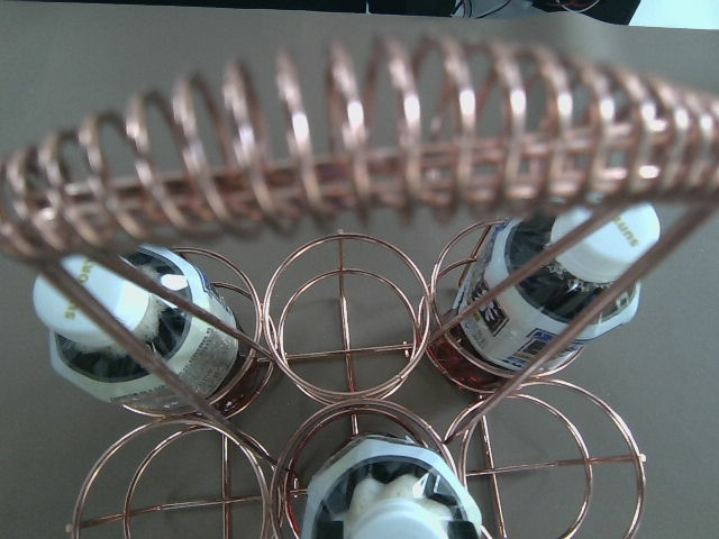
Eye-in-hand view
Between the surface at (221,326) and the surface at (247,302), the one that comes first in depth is the surface at (221,326).
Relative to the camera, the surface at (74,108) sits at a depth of forty-four centimetres.
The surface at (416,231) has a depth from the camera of forty-one centimetres.
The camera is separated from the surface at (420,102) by forty-five centimetres.
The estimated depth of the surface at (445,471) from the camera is nineteen centimetres.
